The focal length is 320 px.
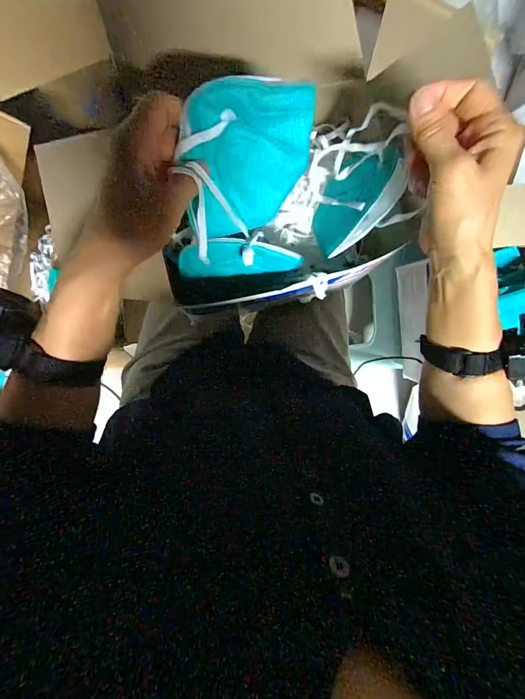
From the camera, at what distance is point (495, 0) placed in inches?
30.69

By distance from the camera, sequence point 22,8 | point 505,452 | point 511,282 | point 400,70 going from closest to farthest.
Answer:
point 505,452 → point 400,70 → point 22,8 → point 511,282

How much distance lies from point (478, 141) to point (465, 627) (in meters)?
0.404

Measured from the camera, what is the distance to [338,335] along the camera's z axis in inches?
20.52

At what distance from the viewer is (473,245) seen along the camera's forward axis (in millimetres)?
245

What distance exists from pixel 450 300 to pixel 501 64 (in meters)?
1.026

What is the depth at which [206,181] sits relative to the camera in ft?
0.866

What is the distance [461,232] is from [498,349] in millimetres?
112

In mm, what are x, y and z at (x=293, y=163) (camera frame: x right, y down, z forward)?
(26, -160, 272)

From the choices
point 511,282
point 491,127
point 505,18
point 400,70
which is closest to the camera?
point 491,127

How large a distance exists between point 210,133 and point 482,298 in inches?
10.15

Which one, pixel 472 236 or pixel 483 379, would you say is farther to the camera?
pixel 483 379

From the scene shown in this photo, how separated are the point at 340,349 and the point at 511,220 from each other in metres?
0.423

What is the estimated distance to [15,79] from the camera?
452 millimetres

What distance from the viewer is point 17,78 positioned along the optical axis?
0.452m

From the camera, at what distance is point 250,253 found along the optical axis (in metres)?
0.303

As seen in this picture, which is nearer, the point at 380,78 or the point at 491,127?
the point at 491,127

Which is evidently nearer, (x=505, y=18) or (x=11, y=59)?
(x=11, y=59)

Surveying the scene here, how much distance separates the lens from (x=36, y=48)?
0.444m

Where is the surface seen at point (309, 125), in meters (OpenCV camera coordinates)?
(0.038, -0.180, 0.254)

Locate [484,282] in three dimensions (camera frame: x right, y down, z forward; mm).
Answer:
(181, -55, 258)

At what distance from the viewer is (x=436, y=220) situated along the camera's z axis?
0.820ft

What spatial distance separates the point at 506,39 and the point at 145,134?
3.697 feet
